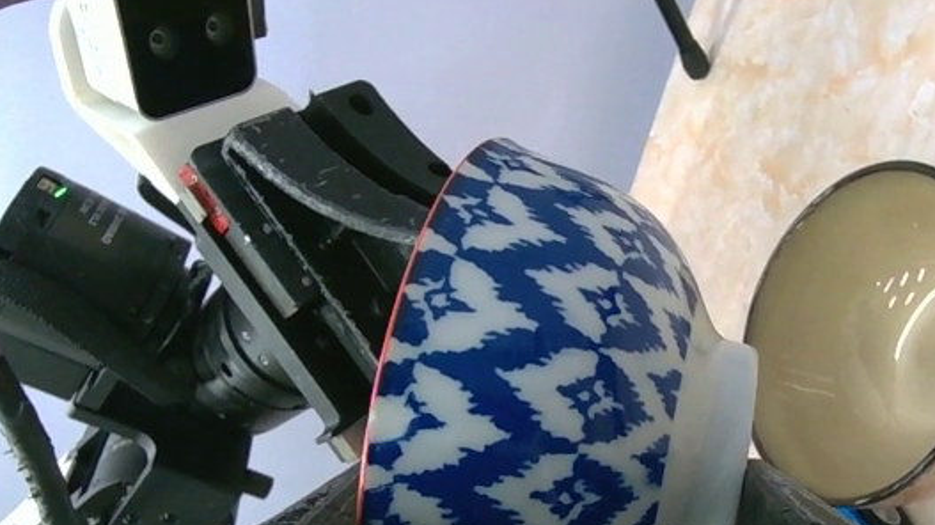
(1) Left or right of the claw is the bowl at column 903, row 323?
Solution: right
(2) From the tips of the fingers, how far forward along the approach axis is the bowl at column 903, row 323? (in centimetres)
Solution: 15.4
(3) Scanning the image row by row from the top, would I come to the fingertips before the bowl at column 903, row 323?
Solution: no
